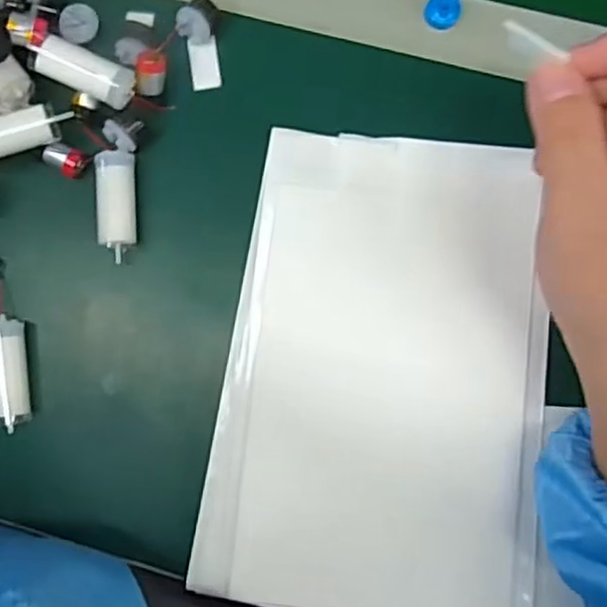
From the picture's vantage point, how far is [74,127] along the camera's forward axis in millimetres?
360

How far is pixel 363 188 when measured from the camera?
37.3 cm

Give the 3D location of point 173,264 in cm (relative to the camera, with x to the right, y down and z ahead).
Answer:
(-7.0, -2.2, 37.4)

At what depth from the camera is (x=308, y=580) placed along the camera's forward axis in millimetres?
371

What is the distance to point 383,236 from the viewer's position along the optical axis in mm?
376

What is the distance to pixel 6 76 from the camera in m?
0.342

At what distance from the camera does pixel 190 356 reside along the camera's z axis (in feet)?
1.218

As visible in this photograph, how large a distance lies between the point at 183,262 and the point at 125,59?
11.4 centimetres

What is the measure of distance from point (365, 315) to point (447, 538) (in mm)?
117

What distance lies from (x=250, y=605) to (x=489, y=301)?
19.2cm

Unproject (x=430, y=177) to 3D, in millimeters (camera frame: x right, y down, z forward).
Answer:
(65, -66, 372)

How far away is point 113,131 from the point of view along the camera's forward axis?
359mm

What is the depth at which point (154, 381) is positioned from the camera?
0.371 m

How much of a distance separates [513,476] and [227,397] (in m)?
0.146

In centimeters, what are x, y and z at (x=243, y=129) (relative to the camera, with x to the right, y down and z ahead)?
(-3.3, -9.5, 37.8)

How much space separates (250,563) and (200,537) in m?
0.027

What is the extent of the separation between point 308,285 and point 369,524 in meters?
0.124

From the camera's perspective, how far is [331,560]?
37.4cm
